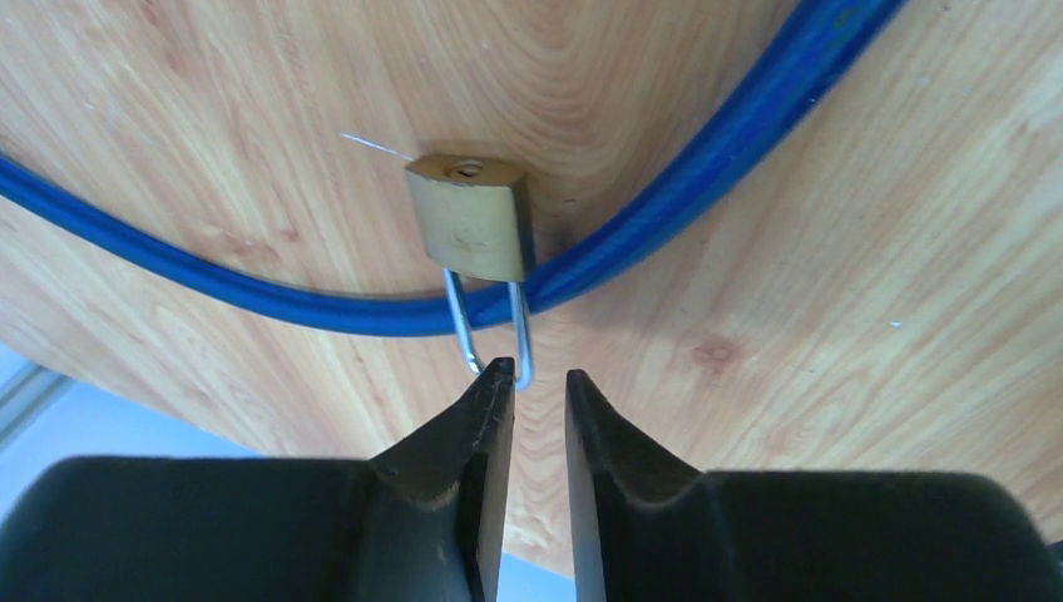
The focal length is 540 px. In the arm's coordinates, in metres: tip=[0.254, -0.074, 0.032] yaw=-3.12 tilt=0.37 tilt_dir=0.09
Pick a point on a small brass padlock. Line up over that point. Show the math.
Small brass padlock: pixel (466, 188)
Spot straight below the gripper: (566, 316)
Error right in the image ~ -0.019 m
Error up in the image ~ 0.052 m
Image right, in the arm's axes = (cos(yaw), sin(yaw)) = (cos(-3.12), sin(-3.12)) = (-1.000, -0.022)
Image up, in the arm's axes = (-sin(yaw), cos(yaw)) = (0.022, -1.000)
Move = error right * image right + error up * image up = -0.019 * (-1.000, -0.022) + 0.052 * (0.022, -1.000) = (0.020, -0.052) m
Goal = tip + move = (0.254, -0.074) + (0.020, -0.052) = (0.274, -0.126) m
Length of the move = sqrt(0.020**2 + (-0.052)**2) = 0.056 m
Lined up to begin with (within 0.02 m)? 0.056 >= 0.02, so no
